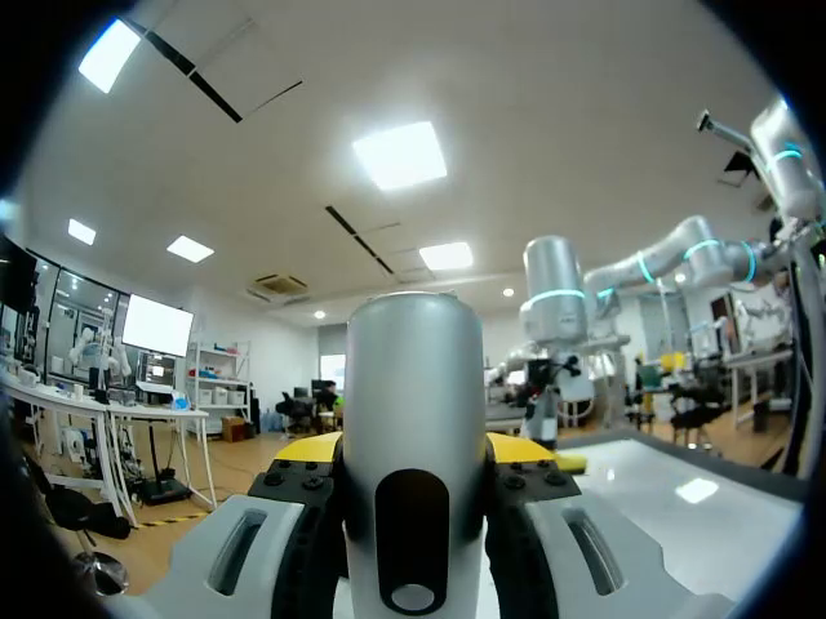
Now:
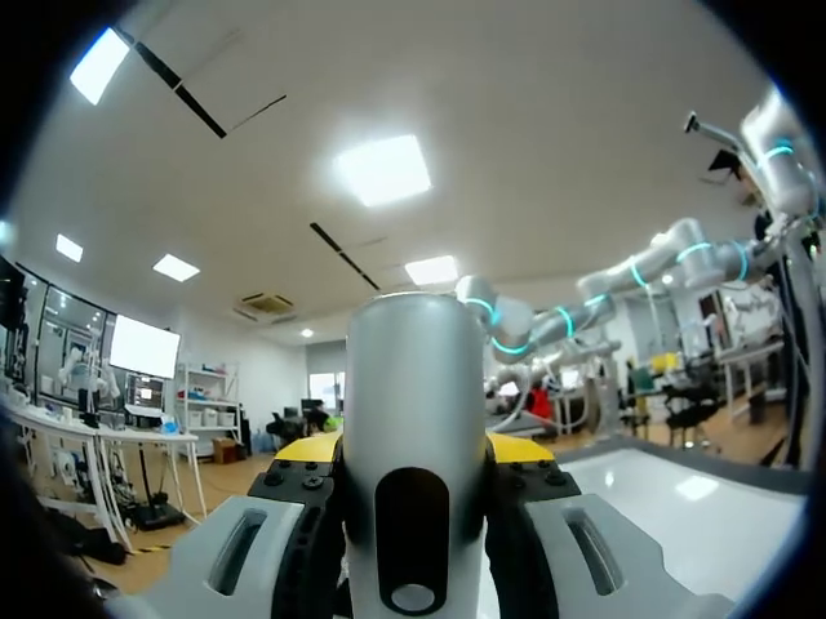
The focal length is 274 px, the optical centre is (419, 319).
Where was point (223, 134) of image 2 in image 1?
[239, 119]
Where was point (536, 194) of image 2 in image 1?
[551, 184]
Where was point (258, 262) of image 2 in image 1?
[273, 244]
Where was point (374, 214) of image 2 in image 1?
[390, 199]
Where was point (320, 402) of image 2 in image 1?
[331, 383]
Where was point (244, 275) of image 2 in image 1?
[258, 256]
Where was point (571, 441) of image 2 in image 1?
[576, 434]
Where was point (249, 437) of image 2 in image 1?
[258, 416]
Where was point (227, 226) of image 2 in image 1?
[243, 208]
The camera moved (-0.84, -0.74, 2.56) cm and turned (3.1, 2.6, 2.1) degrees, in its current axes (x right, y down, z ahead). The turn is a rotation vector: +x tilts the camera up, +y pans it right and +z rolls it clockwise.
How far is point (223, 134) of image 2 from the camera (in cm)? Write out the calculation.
In image 1: (239, 119)
Lens distortion: too large to triangulate
Depth by eye ≈ 121.0 cm
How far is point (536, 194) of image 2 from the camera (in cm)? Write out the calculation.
In image 1: (551, 184)
Lens distortion: too large to triangulate
Depth by eye ≈ 222.1 cm
